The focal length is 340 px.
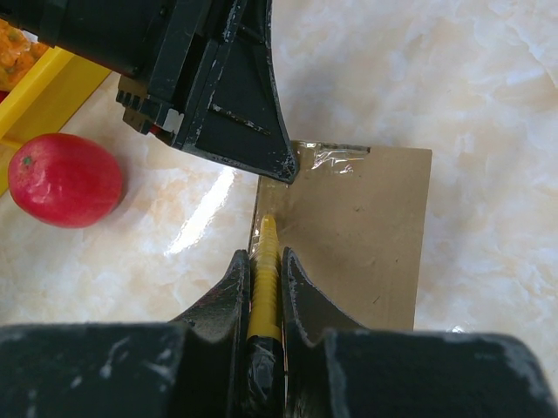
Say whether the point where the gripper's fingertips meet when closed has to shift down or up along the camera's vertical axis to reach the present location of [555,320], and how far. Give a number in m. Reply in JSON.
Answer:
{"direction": "down", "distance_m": 0.052}

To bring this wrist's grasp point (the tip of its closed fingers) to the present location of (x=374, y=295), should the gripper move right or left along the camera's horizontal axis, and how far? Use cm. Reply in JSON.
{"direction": "right", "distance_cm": 5.8}

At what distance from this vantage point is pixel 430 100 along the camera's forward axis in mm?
258

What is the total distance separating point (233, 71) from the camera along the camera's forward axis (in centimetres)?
16.7

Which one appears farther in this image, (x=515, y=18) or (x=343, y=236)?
(x=515, y=18)

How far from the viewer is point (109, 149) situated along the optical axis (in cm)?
32.3

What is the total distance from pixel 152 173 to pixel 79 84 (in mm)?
108

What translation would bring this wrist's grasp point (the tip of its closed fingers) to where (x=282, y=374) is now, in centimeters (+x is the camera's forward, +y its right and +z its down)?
(-6.2, 0.5, 2.1)

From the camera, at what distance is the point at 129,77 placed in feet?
0.541

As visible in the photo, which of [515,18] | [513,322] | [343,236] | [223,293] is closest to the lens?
[223,293]

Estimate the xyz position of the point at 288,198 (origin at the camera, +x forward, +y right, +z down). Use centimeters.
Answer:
(21.4, 0.6, -0.8)

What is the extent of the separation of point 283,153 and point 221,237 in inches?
4.39

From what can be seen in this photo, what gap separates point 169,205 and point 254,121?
15.0 centimetres

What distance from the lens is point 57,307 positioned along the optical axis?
31.7 centimetres

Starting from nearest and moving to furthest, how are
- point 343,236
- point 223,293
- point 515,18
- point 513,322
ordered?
point 223,293
point 343,236
point 513,322
point 515,18

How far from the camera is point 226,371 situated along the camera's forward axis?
0.057m

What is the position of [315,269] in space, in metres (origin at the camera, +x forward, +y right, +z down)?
(0.205, 0.022, 0.035)

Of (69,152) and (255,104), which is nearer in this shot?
(255,104)

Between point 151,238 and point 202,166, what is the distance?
3.08 inches

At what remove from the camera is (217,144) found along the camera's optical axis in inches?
6.91

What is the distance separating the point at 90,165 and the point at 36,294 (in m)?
0.154

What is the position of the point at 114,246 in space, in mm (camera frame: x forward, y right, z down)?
(310, -150, 31)

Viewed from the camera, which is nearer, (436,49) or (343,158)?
(343,158)

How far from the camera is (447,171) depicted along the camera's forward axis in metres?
0.249

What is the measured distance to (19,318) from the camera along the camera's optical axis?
0.326 metres

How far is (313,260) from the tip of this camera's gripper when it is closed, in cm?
6.3

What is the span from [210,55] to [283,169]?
0.080 metres
